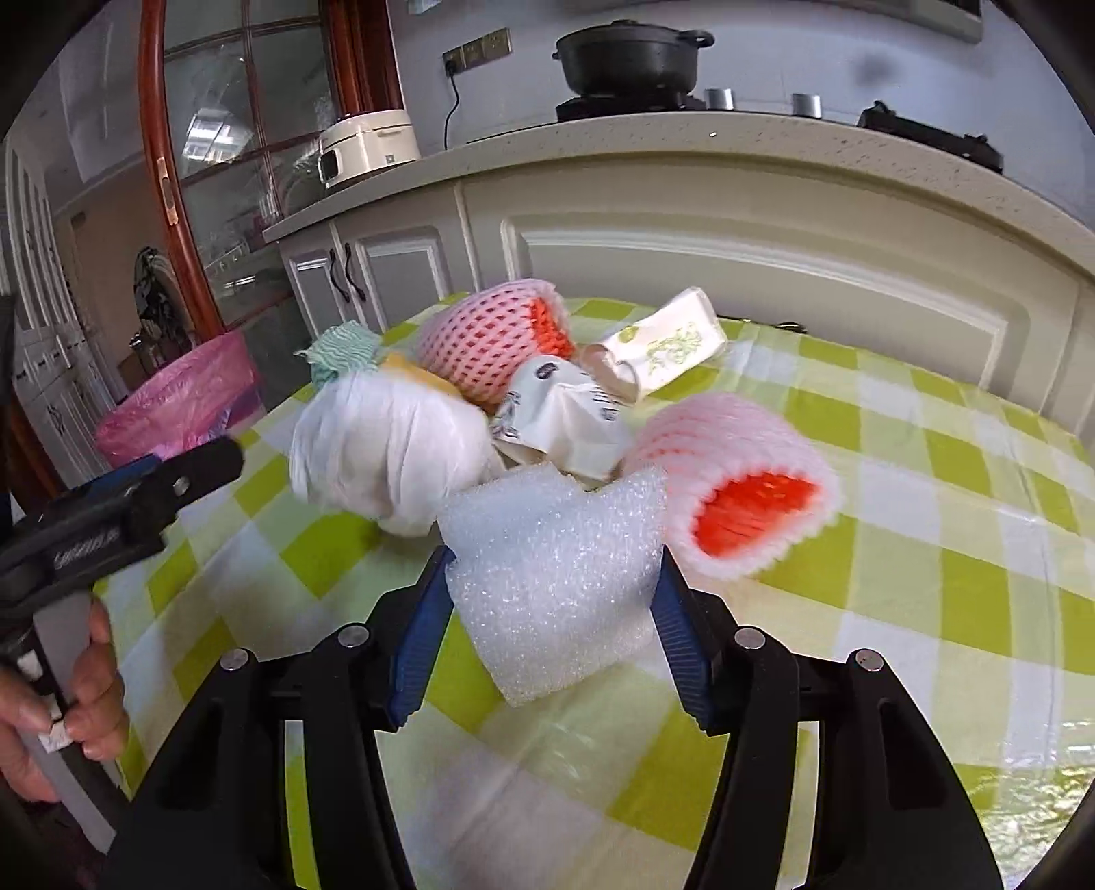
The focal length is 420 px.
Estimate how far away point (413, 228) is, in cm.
57.5
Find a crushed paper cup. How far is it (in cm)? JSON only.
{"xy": [633, 363], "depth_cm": 26.1}
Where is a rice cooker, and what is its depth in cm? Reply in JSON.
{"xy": [363, 143], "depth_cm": 78.6}
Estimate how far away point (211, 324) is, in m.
0.866
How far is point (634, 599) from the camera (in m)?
0.117
